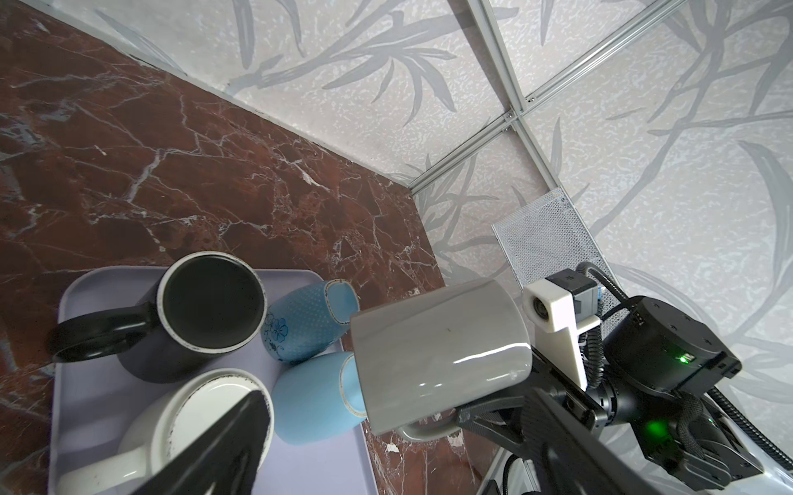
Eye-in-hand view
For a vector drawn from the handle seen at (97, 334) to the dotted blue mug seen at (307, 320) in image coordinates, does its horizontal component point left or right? right
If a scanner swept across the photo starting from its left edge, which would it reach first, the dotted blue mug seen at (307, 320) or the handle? the handle
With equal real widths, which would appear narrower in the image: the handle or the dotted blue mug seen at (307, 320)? the dotted blue mug
